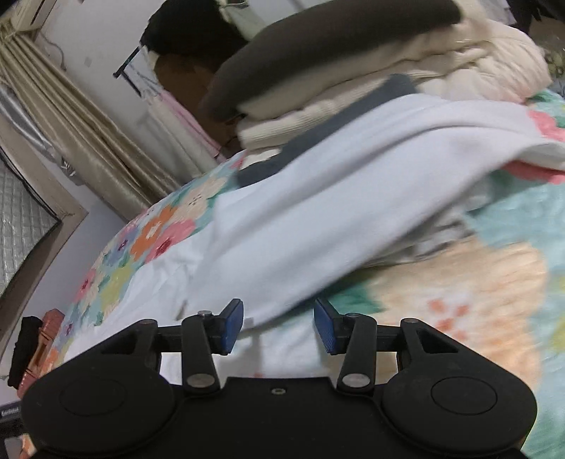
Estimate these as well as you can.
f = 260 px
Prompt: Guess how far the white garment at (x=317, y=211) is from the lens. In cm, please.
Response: Roughly 17.6 cm.

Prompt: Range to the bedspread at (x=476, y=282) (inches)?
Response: Roughly 5.0 in.

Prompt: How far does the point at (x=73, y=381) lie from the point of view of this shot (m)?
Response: Roughly 0.044 m.

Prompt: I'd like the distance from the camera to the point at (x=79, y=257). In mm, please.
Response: Roughly 1101 mm.

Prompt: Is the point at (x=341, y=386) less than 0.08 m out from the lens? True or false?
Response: True.

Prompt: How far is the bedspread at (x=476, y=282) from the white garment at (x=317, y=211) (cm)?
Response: Roughly 12.0 cm.

